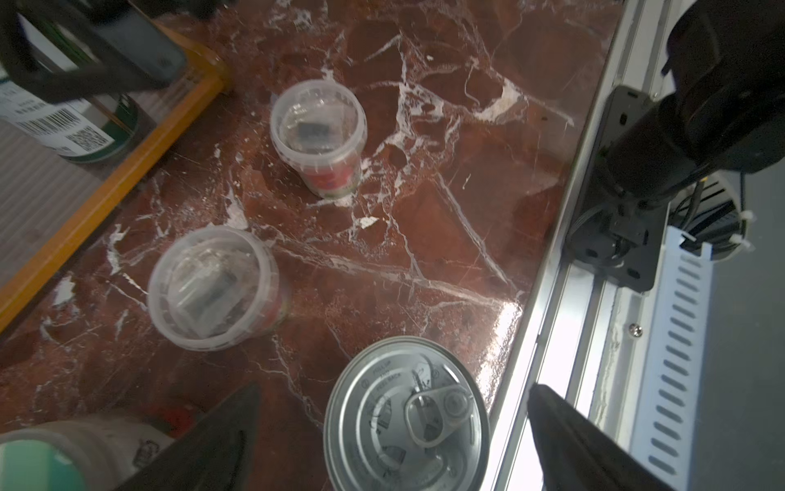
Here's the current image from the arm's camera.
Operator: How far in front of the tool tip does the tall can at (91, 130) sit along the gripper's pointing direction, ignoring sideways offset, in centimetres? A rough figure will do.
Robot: roughly 17 centimetres
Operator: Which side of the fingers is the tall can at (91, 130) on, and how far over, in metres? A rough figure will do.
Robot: 0.24 metres to the left
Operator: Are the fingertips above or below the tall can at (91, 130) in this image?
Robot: below
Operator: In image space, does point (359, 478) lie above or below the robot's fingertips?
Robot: below
